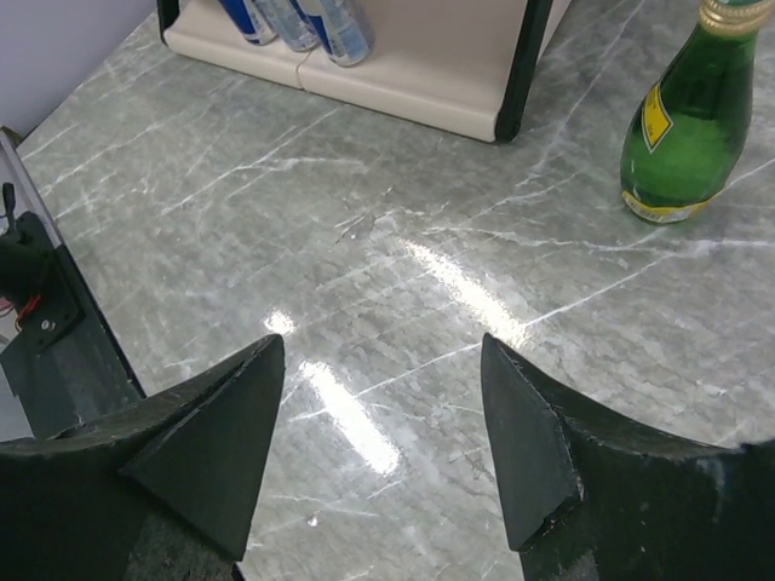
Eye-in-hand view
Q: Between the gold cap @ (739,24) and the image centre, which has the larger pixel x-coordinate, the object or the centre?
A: the object
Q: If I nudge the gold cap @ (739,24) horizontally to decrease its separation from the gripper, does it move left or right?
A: left
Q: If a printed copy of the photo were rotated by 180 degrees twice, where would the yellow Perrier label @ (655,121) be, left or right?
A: right
